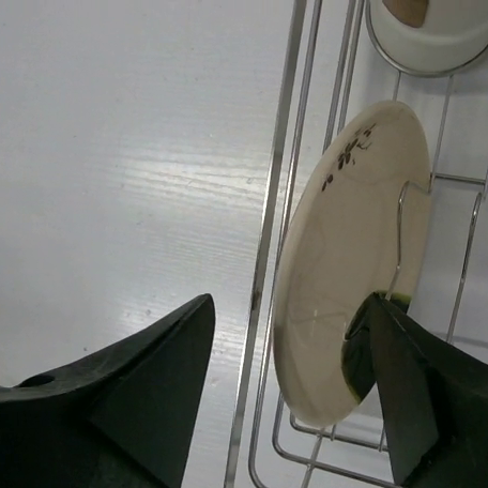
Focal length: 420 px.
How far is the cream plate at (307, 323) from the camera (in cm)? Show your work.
Real span ≈ 13.8 cm
Opposite edges: (298, 417), (403, 103)
Span in the image = √((403 − 298)² + (417 − 103)²) = 331 px
Depth = focal length × real span / span in the image = 420 × 13.8 / 331 = 17.5 cm
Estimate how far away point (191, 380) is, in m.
0.122
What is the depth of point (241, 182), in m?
0.290
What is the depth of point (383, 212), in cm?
21.0
